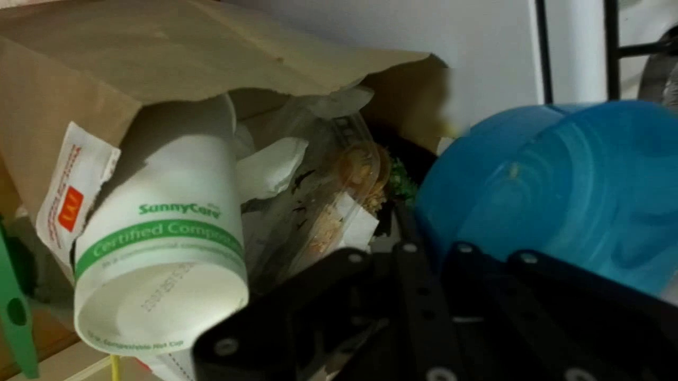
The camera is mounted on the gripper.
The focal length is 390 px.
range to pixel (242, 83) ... 18.2 cm.
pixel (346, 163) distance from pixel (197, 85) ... 26.0 cm.
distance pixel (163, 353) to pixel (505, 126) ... 17.0 cm.
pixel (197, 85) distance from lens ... 16.9 cm.
